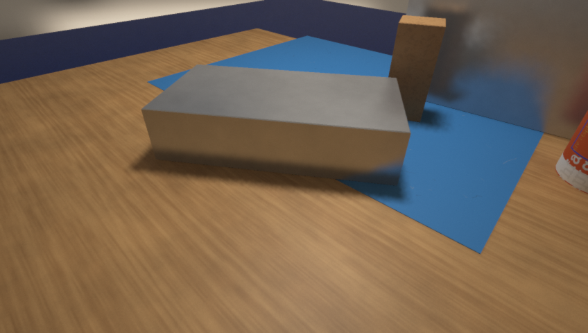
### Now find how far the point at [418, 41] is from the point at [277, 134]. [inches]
8 inches

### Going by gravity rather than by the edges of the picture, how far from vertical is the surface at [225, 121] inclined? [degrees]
0°

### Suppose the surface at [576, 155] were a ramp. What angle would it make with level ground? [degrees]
89°

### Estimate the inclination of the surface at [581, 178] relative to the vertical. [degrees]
1°

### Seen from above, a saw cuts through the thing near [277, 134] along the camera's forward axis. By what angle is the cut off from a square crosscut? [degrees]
9°

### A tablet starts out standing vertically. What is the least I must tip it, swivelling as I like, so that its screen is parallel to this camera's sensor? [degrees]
36°

